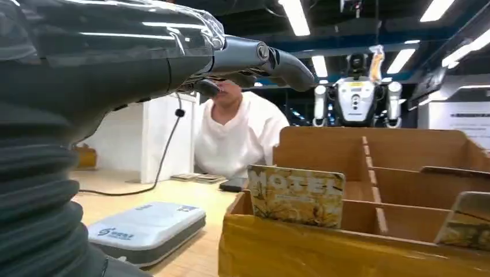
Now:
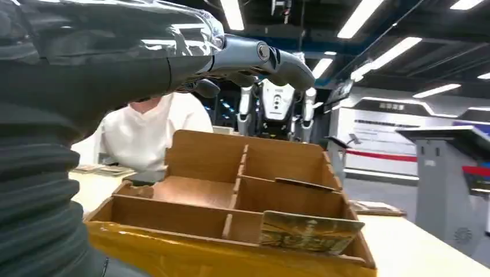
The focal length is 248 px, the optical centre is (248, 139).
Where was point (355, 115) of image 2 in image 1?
[452, 109]
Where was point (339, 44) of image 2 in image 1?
[422, 30]
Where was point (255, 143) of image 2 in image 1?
[373, 135]
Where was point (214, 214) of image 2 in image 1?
[360, 209]
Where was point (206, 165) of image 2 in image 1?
[317, 161]
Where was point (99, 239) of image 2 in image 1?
[242, 233]
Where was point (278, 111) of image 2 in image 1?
[358, 111]
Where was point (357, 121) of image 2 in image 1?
[455, 115]
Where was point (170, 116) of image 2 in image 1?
[250, 124]
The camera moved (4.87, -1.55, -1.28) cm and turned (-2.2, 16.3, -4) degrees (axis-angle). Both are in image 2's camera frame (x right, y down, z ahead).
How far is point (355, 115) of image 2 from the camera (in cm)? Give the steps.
In image 1: (452, 109)
Lens distortion: small
Without the rotation = (452, 109) rotated by (2.2, -16.3, 4) degrees = (356, 115)
Disparity in x = 356 - 355 = 1 px, too small to triangulate
Depth ≈ 609.8 cm
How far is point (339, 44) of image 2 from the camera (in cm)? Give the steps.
In image 1: (422, 30)
Lens distortion: small
Without the rotation = (422, 30) rotated by (2.2, -16.3, 4) degrees = (340, 43)
Disparity in x = 340 - 339 = 1 px, too small to triangulate
Depth ≈ 404.6 cm
